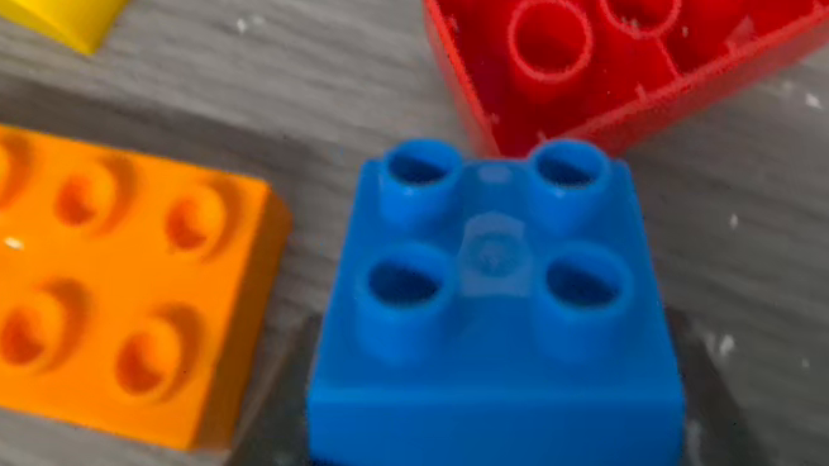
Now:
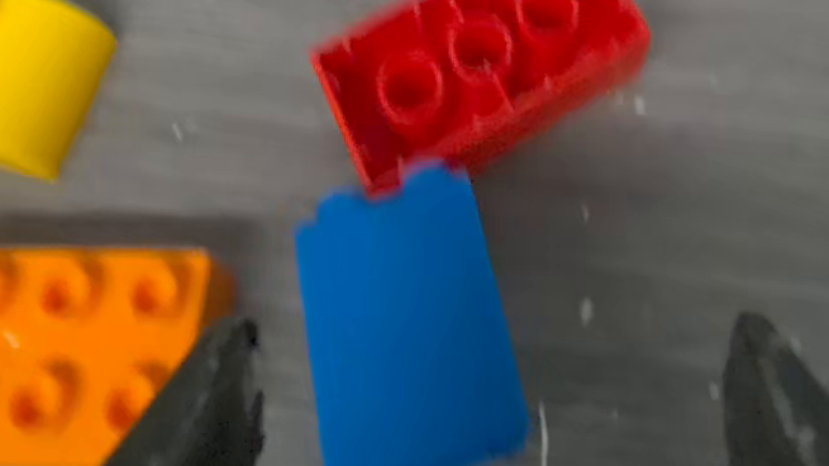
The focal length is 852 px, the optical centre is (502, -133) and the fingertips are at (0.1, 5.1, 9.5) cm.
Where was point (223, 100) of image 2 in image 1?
out of view
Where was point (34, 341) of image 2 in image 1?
[40, 250]
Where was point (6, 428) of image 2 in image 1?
out of view
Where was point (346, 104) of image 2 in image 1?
[464, 46]
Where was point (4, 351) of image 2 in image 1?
[2, 255]
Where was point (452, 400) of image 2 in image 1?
[591, 463]
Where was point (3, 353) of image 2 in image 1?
[0, 257]
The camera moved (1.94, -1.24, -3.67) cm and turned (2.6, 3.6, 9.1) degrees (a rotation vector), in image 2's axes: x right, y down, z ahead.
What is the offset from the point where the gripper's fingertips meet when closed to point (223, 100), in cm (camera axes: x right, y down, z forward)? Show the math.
Match in image 1: out of view, so can't triangulate
Depth by eye ≈ 18.5 cm
Right of the camera ≈ -6.0 cm
Down from the camera ≈ 4.7 cm
From the fingertips = (right, down, depth) − fingertips = (-6.0, 4.7, 18.5) − (0.1, 5.1, 9.5) = (-6.1, -0.4, 9.0) cm
Between the fingers? no
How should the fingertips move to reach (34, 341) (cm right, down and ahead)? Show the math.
Match in image 1: (40, 250)
Lens distortion: small, but non-square pixels can throw off triangulation
Depth by eye ≈ 14.2 cm
Right of the camera ≈ -7.8 cm
Down from the camera ≈ 7.4 cm
From the fingertips = (right, down, depth) − fingertips = (-7.8, 7.4, 14.2) − (0.1, 5.1, 9.5) = (-7.9, 2.3, 4.7) cm
Between the fingers? no
